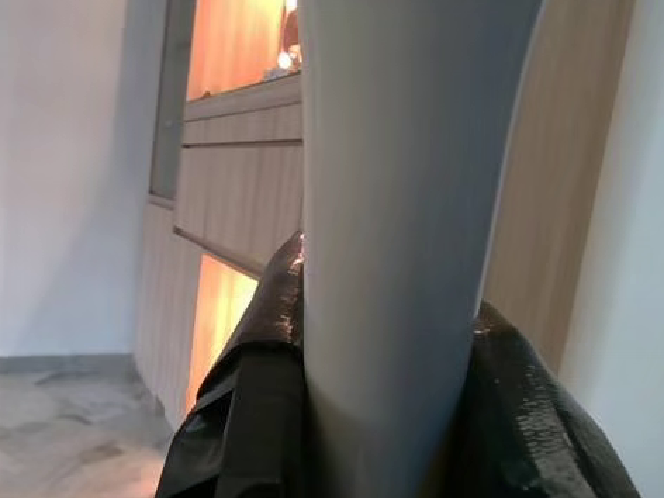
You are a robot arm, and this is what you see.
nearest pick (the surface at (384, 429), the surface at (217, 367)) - The surface at (384, 429)
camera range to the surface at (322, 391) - 6.6 centimetres
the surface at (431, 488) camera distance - 7.2 centimetres
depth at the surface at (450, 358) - 6.3 centimetres
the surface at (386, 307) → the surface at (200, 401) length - 3.4 centimetres
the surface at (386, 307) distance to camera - 6.0 centimetres
